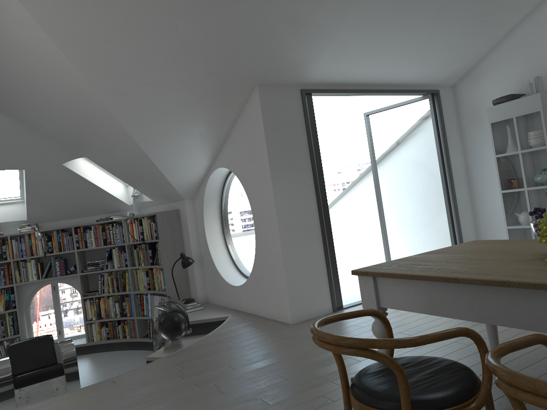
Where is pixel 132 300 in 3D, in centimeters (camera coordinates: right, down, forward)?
(-221, 171, 740)

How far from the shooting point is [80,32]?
3521 mm

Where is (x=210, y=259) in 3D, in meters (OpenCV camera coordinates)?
(-0.86, 0.93, 6.43)

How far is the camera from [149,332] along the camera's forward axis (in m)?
7.19

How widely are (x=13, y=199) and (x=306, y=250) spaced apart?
5.22 meters

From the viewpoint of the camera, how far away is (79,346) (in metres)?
7.50

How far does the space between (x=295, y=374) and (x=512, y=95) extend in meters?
3.99

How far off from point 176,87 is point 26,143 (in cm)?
307

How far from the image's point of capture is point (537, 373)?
278cm

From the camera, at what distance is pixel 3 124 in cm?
602

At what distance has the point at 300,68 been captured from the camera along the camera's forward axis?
4.85m

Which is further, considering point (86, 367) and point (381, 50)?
point (86, 367)

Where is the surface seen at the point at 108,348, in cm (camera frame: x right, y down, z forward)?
(-260, 250, 747)

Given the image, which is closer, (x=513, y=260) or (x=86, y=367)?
(x=513, y=260)

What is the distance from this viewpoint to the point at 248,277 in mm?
6077

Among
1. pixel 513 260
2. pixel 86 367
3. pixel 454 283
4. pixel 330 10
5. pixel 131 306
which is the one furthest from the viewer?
pixel 131 306

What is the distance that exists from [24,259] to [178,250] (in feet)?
8.48

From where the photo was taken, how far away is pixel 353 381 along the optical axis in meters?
1.81

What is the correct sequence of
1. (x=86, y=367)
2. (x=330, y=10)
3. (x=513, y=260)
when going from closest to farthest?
(x=513, y=260) < (x=330, y=10) < (x=86, y=367)

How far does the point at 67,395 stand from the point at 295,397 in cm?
184

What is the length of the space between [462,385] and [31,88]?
4582 mm

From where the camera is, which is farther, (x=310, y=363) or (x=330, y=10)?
(x=330, y=10)

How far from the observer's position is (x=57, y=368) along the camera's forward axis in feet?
17.8
